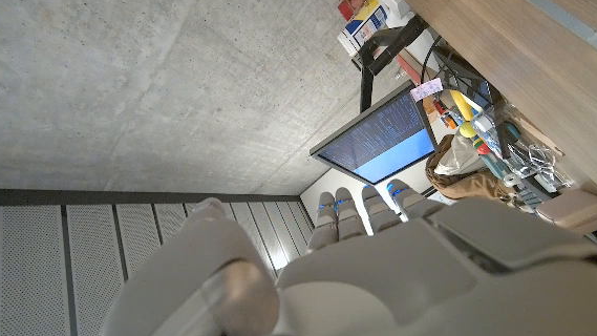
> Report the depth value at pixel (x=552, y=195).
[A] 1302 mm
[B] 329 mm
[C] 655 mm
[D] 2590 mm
C
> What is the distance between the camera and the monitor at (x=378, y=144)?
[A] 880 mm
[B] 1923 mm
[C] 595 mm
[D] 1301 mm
A
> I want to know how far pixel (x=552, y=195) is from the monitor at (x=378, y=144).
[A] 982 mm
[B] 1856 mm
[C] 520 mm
C
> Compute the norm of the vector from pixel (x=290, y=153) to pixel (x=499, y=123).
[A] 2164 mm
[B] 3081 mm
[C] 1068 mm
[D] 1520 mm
D
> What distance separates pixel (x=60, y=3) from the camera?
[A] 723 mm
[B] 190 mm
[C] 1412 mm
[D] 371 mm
A
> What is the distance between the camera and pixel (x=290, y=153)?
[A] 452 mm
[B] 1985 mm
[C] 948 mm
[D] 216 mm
B
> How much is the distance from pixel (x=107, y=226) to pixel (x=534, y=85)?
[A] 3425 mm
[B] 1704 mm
B
